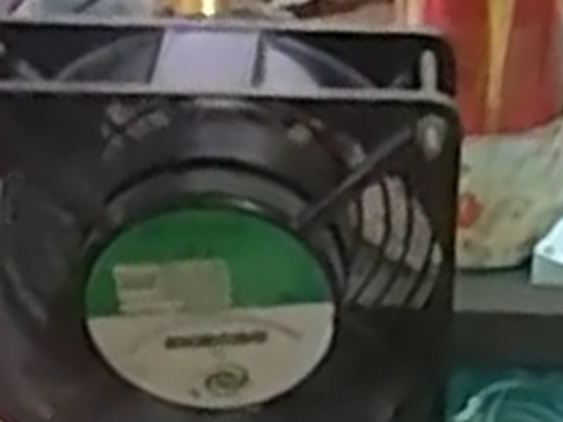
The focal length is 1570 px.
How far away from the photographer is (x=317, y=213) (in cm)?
38.8

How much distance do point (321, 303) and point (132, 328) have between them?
4.8cm

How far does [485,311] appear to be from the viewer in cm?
45.6

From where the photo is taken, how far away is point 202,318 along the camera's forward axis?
392mm

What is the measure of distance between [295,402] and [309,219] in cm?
6.4

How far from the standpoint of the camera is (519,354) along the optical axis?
458 mm

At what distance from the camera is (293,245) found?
379mm

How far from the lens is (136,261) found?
38.6 centimetres

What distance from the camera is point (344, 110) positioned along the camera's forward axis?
364 mm

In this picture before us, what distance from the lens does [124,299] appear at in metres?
0.39

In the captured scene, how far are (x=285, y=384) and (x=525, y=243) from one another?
127mm

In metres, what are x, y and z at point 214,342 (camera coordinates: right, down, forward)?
(-0.016, 0.033, 0.396)

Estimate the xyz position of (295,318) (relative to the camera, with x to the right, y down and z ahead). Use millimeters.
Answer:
(4, 26, 390)

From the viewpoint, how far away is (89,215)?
1.268 ft

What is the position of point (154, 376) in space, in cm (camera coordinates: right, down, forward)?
(-3.2, 4.2, 40.6)

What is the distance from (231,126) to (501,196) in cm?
11.7
